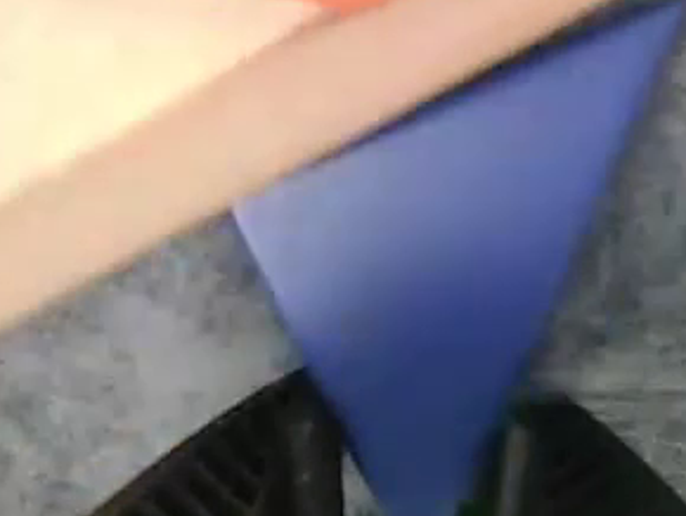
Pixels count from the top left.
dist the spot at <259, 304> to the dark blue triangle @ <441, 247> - 2.4 cm
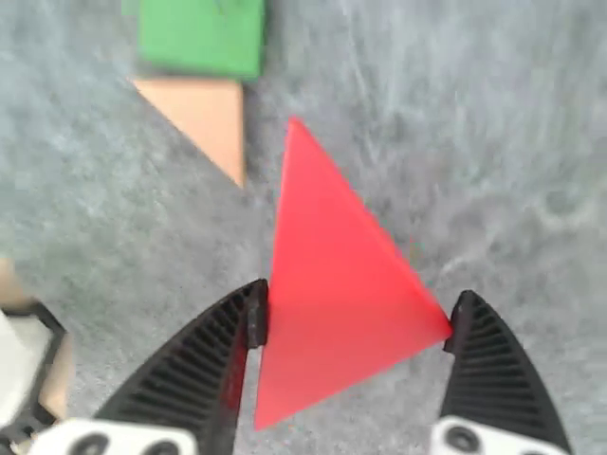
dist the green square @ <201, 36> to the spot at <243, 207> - 6.0 cm
